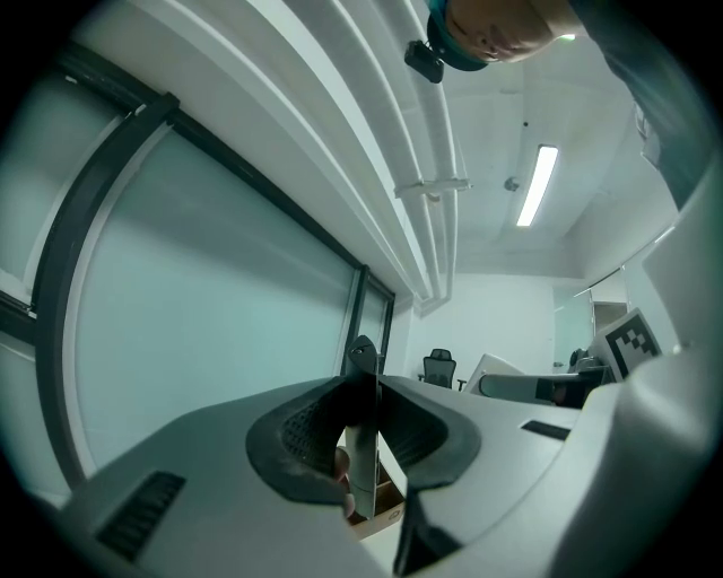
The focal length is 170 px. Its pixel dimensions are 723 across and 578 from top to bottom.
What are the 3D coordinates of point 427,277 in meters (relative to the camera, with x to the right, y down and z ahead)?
(0.939, -0.189, 2.276)

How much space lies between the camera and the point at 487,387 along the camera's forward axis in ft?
0.49

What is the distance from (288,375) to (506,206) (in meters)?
3.24

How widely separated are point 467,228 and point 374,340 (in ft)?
8.20

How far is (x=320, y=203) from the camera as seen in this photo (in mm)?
858

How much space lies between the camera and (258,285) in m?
0.78

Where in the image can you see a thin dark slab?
[365,452]

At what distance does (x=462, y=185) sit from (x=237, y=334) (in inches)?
53.32

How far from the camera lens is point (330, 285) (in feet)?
4.16

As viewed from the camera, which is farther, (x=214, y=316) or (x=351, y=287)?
(x=351, y=287)

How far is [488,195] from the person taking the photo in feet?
6.09

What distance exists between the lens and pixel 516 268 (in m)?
2.47

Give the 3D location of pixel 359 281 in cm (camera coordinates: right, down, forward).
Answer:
(-0.2, -8.1, 152.9)

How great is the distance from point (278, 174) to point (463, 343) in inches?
123.96

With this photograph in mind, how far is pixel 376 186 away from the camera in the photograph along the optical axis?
944mm

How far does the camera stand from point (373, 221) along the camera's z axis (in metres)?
1.13

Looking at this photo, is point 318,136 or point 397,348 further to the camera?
point 397,348

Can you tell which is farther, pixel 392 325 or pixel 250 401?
pixel 392 325
